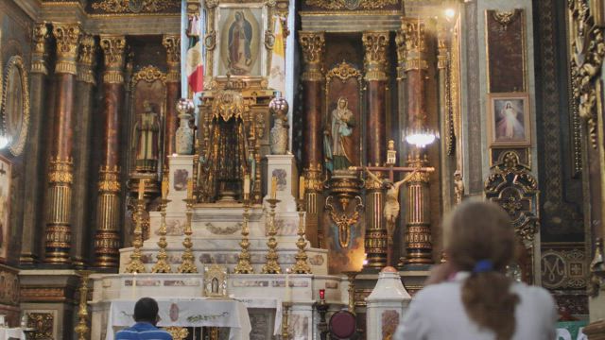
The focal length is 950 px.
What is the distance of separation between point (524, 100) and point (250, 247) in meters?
7.24

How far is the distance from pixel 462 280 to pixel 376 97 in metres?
20.6

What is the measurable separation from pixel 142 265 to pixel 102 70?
7.42 meters

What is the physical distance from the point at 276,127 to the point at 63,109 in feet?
18.4

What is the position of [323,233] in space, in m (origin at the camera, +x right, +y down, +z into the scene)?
(0.53, 1.59, 23.59)

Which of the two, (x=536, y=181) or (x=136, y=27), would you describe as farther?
(x=136, y=27)

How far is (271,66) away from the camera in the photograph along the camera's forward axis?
22891mm

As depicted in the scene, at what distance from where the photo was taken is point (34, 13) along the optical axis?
23.4 metres

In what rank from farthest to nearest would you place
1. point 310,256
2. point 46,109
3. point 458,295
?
1. point 46,109
2. point 310,256
3. point 458,295

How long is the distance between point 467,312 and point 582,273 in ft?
41.3

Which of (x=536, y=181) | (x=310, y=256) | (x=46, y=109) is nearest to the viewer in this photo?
(x=536, y=181)

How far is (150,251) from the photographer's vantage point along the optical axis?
20094 millimetres

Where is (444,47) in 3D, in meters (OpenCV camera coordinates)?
(3.34, -2.88, 22.22)

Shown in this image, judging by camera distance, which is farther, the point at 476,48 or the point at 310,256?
the point at 310,256

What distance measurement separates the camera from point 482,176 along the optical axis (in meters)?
15.1

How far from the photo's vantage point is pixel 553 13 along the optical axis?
16.6 m

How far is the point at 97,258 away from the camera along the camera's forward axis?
2359 centimetres

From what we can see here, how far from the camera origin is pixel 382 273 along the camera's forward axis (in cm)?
1431

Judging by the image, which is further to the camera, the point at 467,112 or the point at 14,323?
the point at 14,323

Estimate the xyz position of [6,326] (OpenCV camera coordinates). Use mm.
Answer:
(-5867, 3097, 18719)

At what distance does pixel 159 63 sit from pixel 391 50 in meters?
6.21

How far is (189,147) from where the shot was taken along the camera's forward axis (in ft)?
72.5

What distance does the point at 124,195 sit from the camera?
24.3 meters
